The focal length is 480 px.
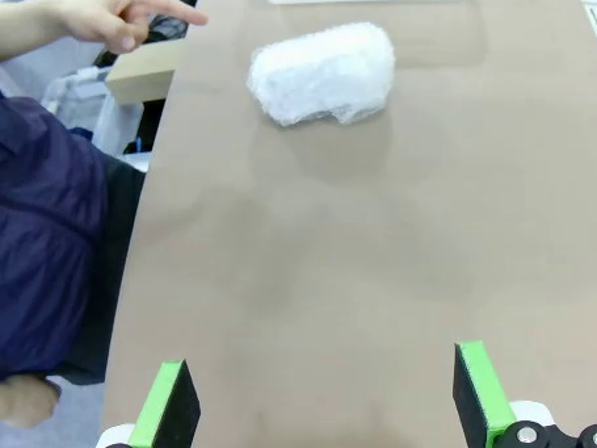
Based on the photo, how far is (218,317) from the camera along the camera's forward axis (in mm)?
469

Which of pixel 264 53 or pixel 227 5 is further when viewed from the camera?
pixel 227 5

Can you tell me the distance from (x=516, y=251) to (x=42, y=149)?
0.581 metres

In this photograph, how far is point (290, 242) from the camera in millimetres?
490

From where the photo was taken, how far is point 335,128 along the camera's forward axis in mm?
542

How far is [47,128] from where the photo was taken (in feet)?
1.887

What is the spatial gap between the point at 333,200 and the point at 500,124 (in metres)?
0.216

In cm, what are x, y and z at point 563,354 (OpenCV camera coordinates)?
(25.2, 12.4, 39.5)

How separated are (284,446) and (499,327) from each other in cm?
23.1

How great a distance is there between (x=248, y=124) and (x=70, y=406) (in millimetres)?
1393

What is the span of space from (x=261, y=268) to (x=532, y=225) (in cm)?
28.5

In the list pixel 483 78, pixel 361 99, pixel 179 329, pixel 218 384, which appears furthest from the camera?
pixel 483 78

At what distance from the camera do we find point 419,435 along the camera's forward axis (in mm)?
391

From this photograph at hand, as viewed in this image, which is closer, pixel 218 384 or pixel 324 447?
pixel 324 447

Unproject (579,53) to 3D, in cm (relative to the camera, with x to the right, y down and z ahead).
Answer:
(37.9, -23.4, 54.0)

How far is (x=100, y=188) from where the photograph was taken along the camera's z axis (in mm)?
666

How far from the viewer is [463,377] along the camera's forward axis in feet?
0.396

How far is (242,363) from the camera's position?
0.445m

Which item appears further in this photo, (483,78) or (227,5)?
(227,5)

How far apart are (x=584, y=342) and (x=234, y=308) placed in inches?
13.83

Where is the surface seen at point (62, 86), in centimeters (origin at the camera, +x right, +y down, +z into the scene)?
(-105.9, -61.5, 189.3)

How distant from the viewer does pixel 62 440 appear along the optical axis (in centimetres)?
140.3

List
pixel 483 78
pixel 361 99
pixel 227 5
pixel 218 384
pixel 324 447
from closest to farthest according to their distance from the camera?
pixel 324 447 → pixel 218 384 → pixel 361 99 → pixel 483 78 → pixel 227 5
